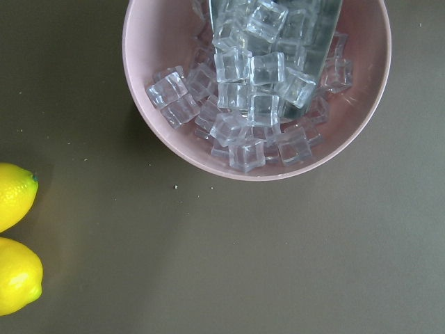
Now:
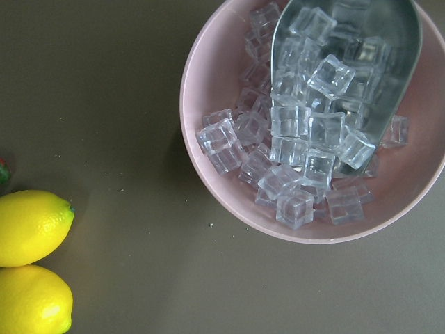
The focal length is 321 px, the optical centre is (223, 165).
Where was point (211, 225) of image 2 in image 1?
[175, 187]
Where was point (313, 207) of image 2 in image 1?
[264, 151]
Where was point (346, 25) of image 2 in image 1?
out of view
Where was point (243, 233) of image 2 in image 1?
[207, 192]
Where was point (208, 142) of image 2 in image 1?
[160, 97]
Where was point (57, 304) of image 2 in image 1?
[24, 271]
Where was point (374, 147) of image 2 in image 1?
[314, 84]
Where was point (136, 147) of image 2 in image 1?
[96, 115]
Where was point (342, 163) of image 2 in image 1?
[287, 105]
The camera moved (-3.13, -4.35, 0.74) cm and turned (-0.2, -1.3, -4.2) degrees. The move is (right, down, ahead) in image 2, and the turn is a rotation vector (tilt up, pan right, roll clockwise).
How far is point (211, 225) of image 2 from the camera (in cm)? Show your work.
Match in image 1: (175, 187)
Lens distortion: small
Corrected for the turn = (175, 187) rotated by (0.2, 1.3, 4.2) degrees = (181, 183)
Shift in y = 183 − 225 = -42 px
Pixels from centre = 183 − 165 = 18 px
Depth = (focal length × move down − pixels from centre × move ahead) ÷ shift = (321 × (-4.35) − 18 × 0.74) ÷ (-42) = (-1396.35 − 13.32) ÷ (-42) = -1409.67 ÷ (-42) = 33.6 cm
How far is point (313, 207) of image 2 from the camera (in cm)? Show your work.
Match in image 1: (264, 151)
Lens distortion: small
Corrected for the turn = (264, 151) rotated by (0.2, 1.3, 4.2) degrees = (272, 153)
Shift in y = 153 − 207 = -54 px
Pixels from centre = 153 − 165 = -12 px
Depth = (focal length × move down − pixels from centre × move ahead) ÷ shift = (321 × (-4.35) − (-12) × 0.74) ÷ (-54) = (-1396.35 − (-8.88)) ÷ (-54) = -1387.47 ÷ (-54) = 25.7 cm
